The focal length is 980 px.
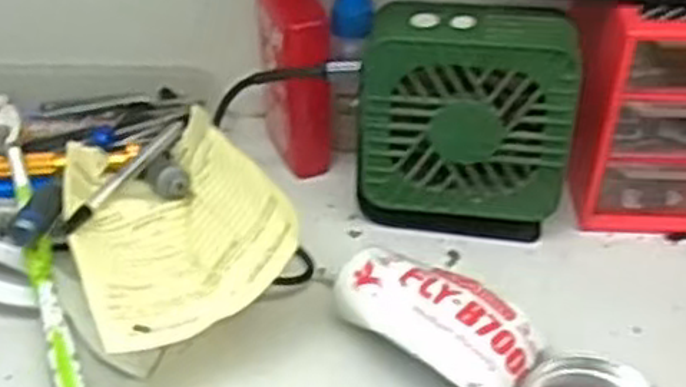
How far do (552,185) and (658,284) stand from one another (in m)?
0.07

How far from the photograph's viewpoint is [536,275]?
1.596ft

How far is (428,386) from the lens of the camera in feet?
1.41

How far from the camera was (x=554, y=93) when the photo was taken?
442mm

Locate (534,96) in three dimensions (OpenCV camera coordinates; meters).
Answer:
(0.087, -0.044, 0.449)

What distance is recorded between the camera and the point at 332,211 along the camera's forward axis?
0.52m

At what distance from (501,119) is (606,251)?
0.10 meters

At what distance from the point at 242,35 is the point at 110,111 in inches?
3.41

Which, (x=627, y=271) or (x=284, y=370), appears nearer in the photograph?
(x=284, y=370)

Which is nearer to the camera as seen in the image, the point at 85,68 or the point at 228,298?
the point at 228,298

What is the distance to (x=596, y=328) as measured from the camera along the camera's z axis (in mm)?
466

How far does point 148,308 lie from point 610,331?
21.5 cm

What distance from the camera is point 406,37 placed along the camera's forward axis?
0.44m

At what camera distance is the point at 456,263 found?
0.49 m

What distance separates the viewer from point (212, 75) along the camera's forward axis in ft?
1.76

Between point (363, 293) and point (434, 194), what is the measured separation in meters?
0.08

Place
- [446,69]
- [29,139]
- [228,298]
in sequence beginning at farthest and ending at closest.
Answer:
[29,139] → [446,69] → [228,298]

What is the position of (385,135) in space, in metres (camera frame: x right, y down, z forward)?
(0.021, -0.028, 0.471)

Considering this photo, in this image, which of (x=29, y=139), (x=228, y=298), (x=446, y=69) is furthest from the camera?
(x=29, y=139)

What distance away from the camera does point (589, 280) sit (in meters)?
0.49

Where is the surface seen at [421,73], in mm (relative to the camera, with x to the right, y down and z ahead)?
(36, -55, 449)

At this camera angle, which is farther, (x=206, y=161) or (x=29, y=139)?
(x=29, y=139)

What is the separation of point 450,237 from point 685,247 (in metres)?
0.12
